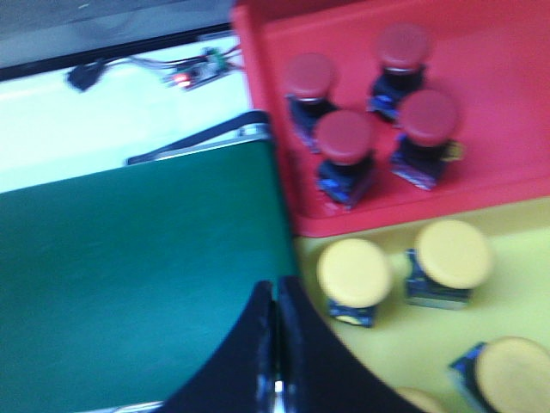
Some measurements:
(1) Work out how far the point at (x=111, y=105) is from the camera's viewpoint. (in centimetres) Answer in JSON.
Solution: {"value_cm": 41.5}
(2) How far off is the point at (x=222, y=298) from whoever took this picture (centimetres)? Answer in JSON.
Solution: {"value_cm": 24.3}
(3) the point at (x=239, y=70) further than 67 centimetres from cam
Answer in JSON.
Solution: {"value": false}
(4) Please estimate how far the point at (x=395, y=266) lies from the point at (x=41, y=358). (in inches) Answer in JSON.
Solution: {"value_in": 9.1}
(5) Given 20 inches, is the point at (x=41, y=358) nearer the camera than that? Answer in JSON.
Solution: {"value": true}
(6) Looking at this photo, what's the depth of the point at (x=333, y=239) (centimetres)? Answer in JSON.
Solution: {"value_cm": 29.2}
